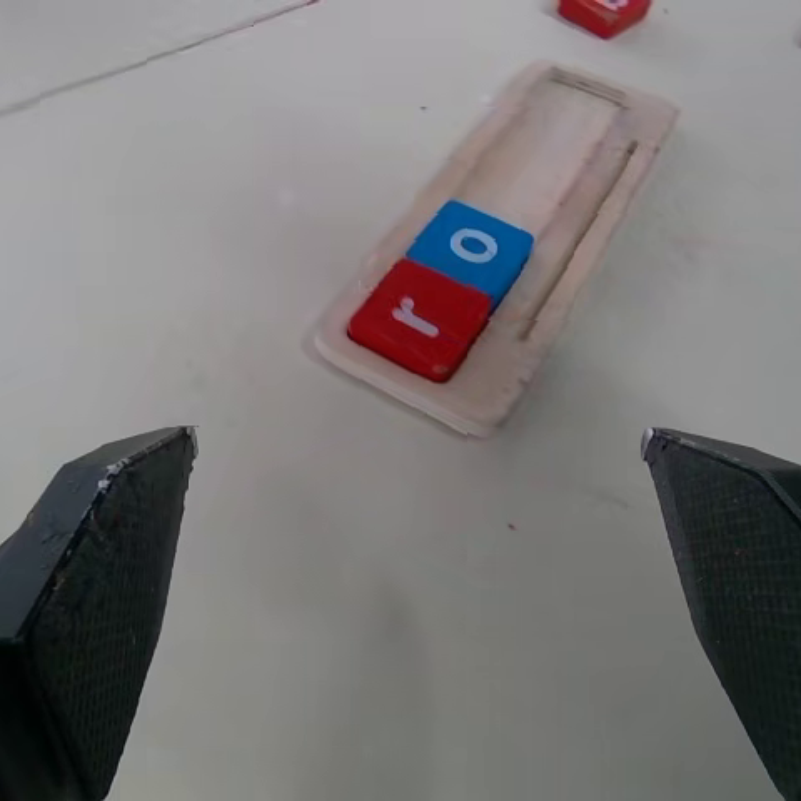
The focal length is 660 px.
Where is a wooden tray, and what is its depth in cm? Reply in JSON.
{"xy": [563, 151], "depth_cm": 23.1}
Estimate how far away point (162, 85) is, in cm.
23.7
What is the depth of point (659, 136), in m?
0.238
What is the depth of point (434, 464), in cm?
16.4
